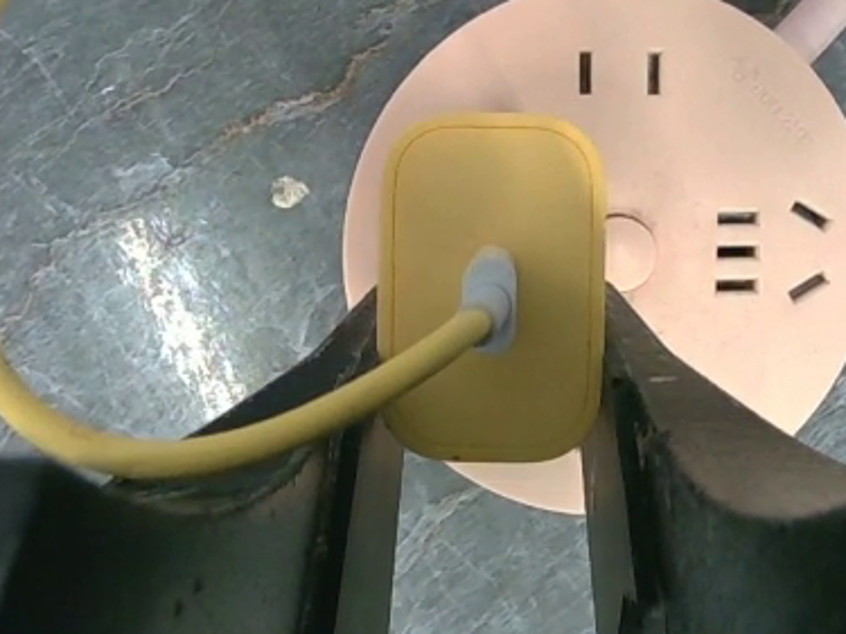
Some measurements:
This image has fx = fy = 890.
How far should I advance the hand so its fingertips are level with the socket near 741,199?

About 2.4 centimeters, forward only.

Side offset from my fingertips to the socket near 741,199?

4.6 centimeters to the right.

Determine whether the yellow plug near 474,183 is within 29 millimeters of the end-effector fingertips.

No

